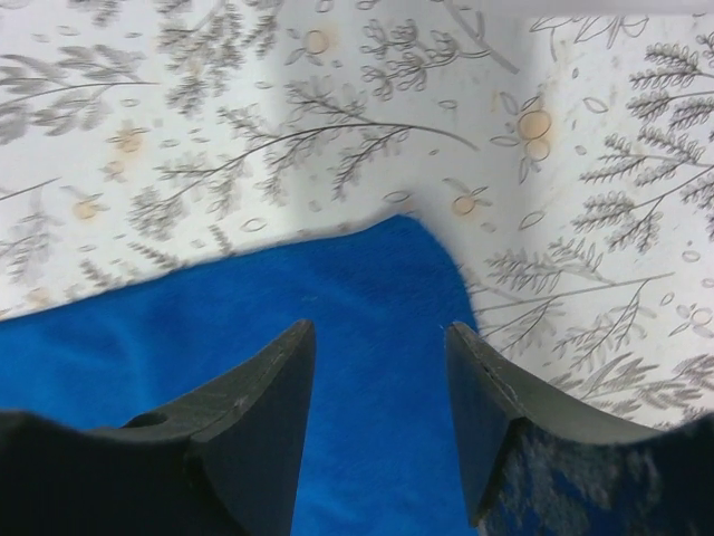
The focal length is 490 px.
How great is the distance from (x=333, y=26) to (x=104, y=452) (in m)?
0.187

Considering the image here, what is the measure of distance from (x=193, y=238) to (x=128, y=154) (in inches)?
1.82

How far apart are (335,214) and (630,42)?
134mm

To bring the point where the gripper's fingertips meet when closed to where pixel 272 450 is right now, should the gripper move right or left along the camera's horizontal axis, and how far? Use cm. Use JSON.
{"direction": "left", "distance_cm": 2.3}

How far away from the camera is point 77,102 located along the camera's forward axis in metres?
0.219

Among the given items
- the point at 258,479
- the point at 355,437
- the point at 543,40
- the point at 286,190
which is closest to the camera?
the point at 258,479

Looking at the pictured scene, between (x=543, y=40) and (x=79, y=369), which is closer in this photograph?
(x=543, y=40)

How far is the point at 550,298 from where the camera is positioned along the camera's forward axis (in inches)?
8.32

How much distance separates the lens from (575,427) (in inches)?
2.66

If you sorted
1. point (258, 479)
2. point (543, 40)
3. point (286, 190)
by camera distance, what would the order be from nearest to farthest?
point (258, 479), point (543, 40), point (286, 190)

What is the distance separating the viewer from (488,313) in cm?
21.8

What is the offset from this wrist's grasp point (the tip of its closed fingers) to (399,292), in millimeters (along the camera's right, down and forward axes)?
(13, -8, 71)

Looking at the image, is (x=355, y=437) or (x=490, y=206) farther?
(x=355, y=437)

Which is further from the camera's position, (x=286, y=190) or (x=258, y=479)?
(x=286, y=190)

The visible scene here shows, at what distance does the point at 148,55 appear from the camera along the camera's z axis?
0.683 feet

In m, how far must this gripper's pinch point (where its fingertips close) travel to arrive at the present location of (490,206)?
0.087

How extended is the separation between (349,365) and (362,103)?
12.0cm

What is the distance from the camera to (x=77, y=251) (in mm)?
242

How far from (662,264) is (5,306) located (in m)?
0.320

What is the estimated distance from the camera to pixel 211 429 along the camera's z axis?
2.73 inches

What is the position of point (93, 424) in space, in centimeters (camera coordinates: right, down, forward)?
(-14.4, 8.6, 26.9)

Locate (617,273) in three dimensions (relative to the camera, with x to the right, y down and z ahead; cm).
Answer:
(11.3, 0.2, 20.3)

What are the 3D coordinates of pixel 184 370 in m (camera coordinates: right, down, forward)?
(-0.087, 0.052, 0.248)

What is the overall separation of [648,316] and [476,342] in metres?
0.132

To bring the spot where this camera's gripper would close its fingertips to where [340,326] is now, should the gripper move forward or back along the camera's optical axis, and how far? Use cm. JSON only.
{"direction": "forward", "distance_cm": 7.9}

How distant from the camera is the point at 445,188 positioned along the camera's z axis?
8.05 inches

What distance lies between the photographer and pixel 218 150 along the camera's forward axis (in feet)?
0.708
